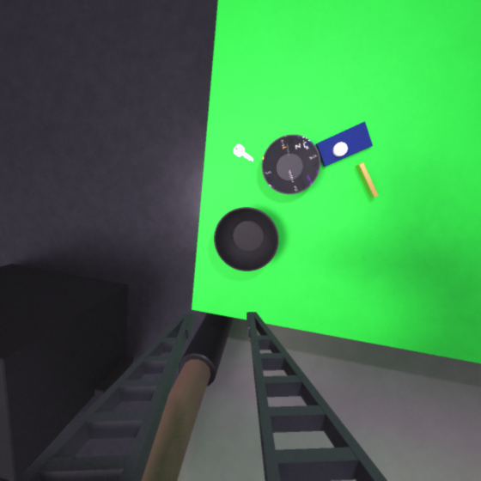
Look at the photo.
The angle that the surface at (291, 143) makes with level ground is 46°.
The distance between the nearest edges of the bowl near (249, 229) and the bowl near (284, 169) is 4.4 cm.
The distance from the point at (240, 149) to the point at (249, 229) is 15.4 cm.
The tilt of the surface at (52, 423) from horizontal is 90°.
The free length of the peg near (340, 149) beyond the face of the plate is 0.9 cm.
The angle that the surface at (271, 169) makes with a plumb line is 46°.
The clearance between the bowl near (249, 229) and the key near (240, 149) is 9.2 cm.
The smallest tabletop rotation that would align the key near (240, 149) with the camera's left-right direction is 36°.
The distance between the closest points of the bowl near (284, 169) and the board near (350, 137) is 1.9 cm.
